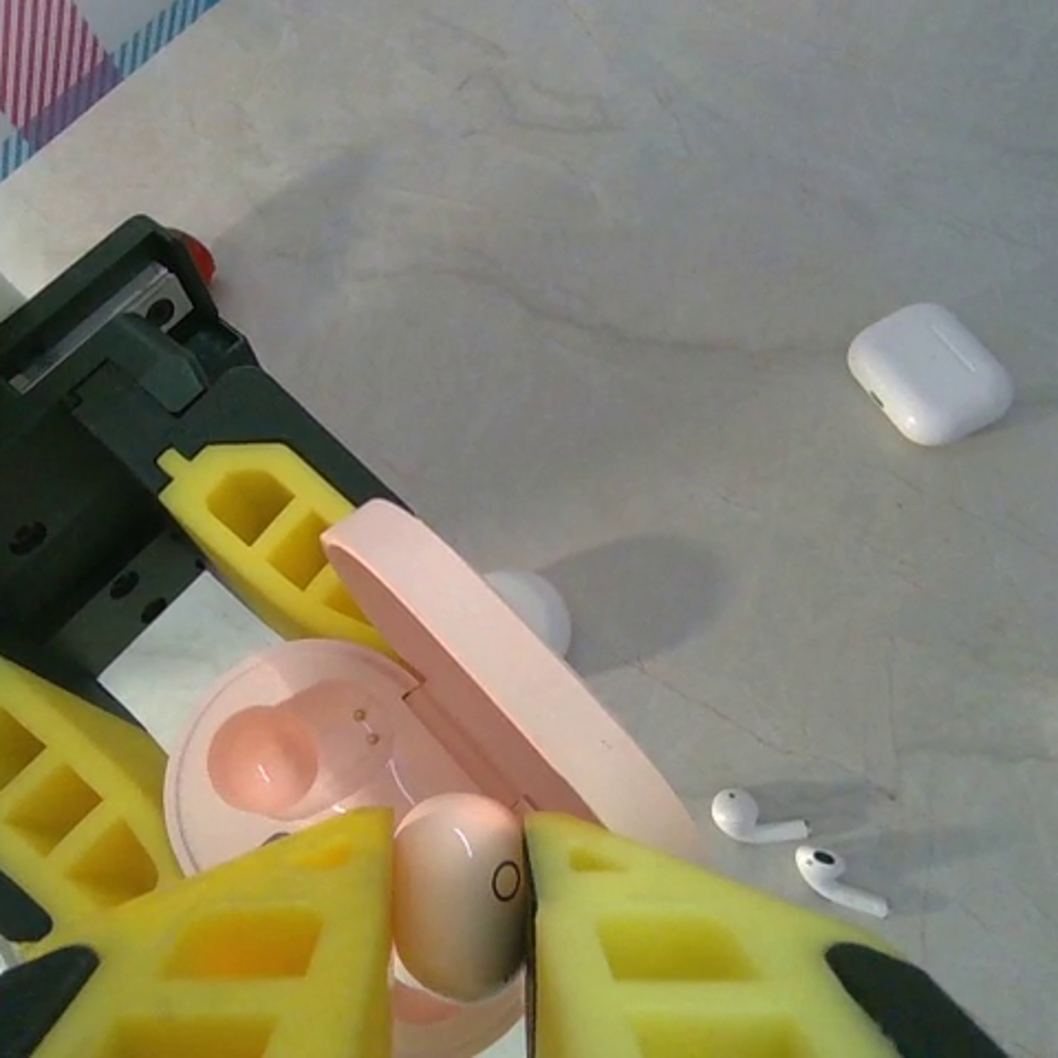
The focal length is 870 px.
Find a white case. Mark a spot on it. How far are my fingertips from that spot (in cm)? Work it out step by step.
Where the fingertips would meet: at (462, 858), depth ≈ 9.3 cm
White case: at (922, 364), depth ≈ 34.2 cm
Ahead = object depth - fingertip depth = 34.2 - 9.3 = 24.9 cm
Right of the fingertips ≈ 18.7 cm
Down from the fingertips ≈ -10.2 cm
Straight-line distance = √(ahead² + right² + down²) = √(24.9² + 18.7² + (-10.2)²) = 32.8 cm
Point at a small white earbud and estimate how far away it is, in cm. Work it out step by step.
Pixel: (818, 865)
Edges: (798, 847), (869, 914)
Apparent size = √((869 - 798)² + (914 - 847)²) = 98 px
Physical size ≈ 3.0 cm
Depth = focal length × physical size / apparent size = 870 × 3.0 / 98 = 26.6 cm
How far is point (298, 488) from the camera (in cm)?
13.1
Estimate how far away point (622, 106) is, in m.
0.47
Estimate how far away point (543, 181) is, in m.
0.46
